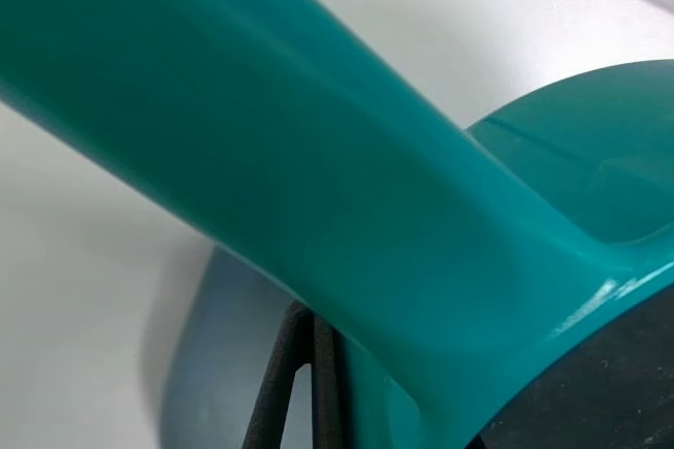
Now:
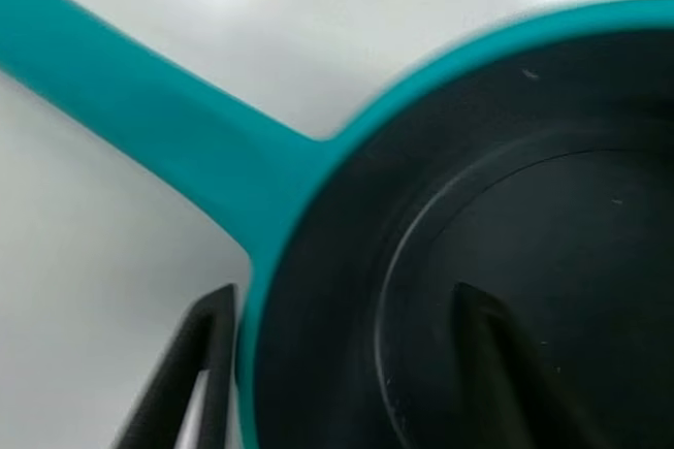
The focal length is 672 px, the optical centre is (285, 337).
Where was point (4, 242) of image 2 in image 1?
out of view
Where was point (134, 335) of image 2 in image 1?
[98, 342]
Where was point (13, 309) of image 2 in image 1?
[0, 323]
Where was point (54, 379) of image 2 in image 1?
[33, 379]
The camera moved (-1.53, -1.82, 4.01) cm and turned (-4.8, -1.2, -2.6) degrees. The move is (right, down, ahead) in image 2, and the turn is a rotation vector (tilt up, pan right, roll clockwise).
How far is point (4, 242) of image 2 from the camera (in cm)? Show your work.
In image 1: out of view, so can't triangulate
Estimated depth ≈ 16.0 cm
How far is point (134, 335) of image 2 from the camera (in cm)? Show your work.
In image 1: (98, 342)
Lens distortion: small
Without the rotation = (98, 342) rotated by (4.8, 1.2, 2.6) degrees = (114, 278)
Shift in y = 278 - 335 = -57 px
Pixels from centre = 278 - 337 = -59 px
Depth = (focal length * move down - pixels from centre * move ahead) / shift = (672 * (-1.82) - (-59) * 4.01) / (-57) = (-1223.04 - (-236.59)) / (-57) = -986.45 / (-57) = 17.3 cm
